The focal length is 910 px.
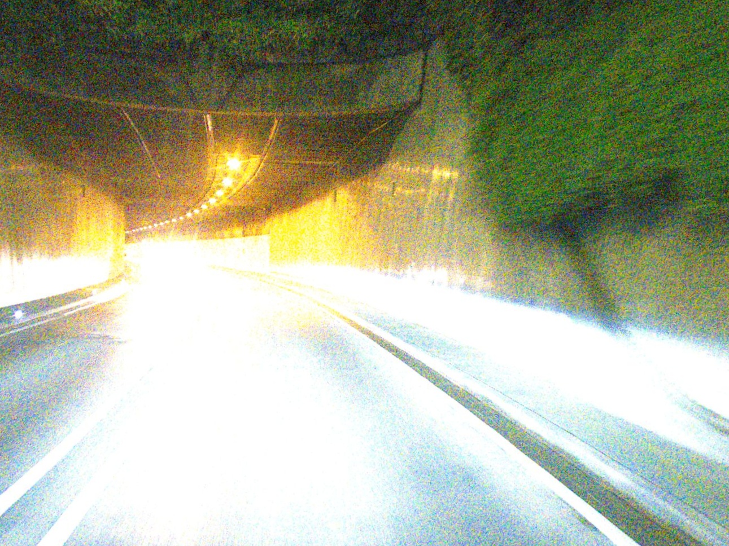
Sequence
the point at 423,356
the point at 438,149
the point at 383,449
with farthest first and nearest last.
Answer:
1. the point at 438,149
2. the point at 423,356
3. the point at 383,449

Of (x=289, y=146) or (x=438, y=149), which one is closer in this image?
(x=438, y=149)

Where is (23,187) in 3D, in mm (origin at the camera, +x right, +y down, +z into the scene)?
(-8694, -2071, 22782)

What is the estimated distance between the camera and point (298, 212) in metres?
48.0

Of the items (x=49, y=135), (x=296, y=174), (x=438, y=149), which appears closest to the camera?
(x=438, y=149)

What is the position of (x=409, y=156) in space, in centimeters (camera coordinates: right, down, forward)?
(105, -262, 2150)

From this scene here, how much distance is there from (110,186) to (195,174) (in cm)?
582

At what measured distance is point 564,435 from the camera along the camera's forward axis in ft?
25.0

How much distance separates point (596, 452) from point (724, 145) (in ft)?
7.75

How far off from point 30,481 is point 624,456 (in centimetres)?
423

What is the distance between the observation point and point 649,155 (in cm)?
728

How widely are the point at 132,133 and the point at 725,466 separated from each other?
78.0 ft

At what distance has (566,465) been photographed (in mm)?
7074

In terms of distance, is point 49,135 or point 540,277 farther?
point 49,135

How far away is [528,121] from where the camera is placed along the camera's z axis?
1041 cm

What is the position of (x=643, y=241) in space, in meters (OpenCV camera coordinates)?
(2.56, -0.27, 8.52)

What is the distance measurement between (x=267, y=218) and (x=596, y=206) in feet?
177

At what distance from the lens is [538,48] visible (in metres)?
11.1

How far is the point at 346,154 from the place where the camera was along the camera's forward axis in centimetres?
3135

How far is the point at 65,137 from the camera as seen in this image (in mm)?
28005

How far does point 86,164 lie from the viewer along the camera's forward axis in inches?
1298

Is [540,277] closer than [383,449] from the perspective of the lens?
No

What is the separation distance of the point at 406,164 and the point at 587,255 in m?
11.8
